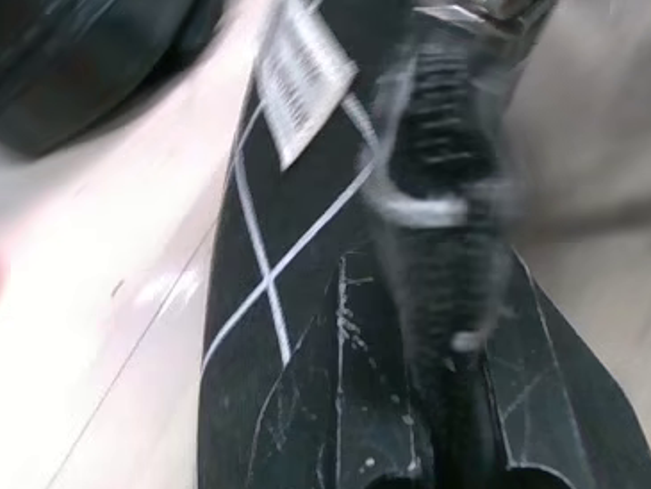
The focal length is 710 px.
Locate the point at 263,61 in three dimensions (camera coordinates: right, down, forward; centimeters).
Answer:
(-1.4, -4.0, 15.5)

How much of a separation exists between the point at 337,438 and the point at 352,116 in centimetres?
6.9

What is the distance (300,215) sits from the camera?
5.08 inches

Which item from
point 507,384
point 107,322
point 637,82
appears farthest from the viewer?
point 107,322

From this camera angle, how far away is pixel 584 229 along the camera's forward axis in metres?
0.145

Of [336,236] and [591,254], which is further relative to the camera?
[591,254]

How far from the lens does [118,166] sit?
368mm

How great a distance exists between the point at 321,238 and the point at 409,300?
0.062 meters

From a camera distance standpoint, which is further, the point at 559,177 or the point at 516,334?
the point at 559,177

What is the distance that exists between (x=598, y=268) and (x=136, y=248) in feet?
0.644

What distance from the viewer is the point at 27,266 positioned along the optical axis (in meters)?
0.347

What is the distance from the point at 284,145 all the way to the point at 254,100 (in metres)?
0.025

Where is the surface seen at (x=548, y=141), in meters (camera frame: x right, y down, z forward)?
(0.055, -0.025, 0.171)

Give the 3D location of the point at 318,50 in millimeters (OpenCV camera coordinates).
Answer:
(-1, -36, 129)

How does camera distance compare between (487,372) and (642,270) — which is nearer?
(487,372)

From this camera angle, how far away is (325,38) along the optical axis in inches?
5.00

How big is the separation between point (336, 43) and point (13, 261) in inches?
11.58

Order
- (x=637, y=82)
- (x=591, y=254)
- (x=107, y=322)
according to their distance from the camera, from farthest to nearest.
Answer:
(x=107, y=322) → (x=637, y=82) → (x=591, y=254)

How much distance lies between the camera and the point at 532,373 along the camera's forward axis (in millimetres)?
64

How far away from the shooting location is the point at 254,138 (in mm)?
151

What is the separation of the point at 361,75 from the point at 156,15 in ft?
0.945

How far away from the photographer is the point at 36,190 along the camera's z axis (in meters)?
0.432

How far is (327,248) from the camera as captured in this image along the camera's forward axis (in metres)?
0.120
